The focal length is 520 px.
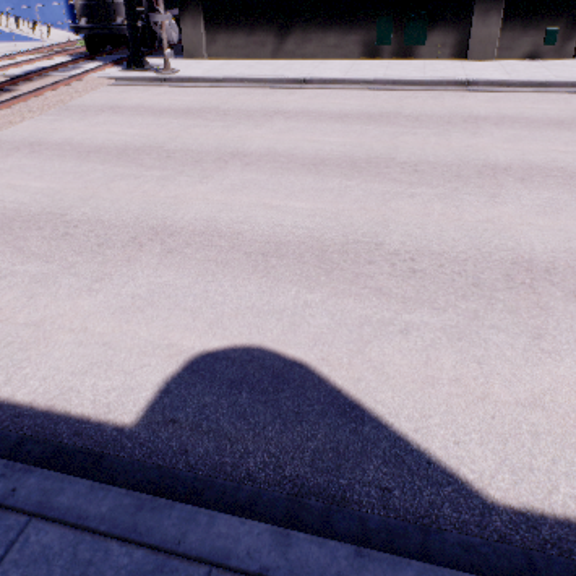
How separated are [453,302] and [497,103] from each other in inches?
407

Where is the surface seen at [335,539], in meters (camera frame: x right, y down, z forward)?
(0.29, 1.62, 3.57)

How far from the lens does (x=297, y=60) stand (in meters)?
19.7

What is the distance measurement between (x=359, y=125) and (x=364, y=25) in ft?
28.8

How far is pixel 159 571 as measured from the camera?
3160 mm

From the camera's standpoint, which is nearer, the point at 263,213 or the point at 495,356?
the point at 495,356

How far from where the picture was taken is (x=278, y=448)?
427 centimetres

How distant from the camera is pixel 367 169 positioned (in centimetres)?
979

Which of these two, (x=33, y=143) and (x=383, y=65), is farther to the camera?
(x=383, y=65)

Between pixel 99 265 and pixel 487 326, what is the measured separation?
4.76m

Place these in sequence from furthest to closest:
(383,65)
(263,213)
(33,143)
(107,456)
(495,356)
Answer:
(383,65)
(33,143)
(263,213)
(495,356)
(107,456)

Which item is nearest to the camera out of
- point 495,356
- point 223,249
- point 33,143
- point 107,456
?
point 107,456

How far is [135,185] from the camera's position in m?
9.21

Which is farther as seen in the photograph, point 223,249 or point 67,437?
point 223,249

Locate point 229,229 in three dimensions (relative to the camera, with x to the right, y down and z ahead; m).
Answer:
(-0.89, -0.90, 7.64)

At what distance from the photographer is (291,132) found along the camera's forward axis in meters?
12.1

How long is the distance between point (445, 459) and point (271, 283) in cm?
292

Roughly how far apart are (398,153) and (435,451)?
7.57m

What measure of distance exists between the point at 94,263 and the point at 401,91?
39.8 ft

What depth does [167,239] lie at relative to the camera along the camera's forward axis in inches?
290

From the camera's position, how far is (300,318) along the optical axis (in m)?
5.75

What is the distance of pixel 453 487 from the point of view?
4.01 m

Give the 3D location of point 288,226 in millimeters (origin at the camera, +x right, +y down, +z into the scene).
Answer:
(-24, -950, 7718)
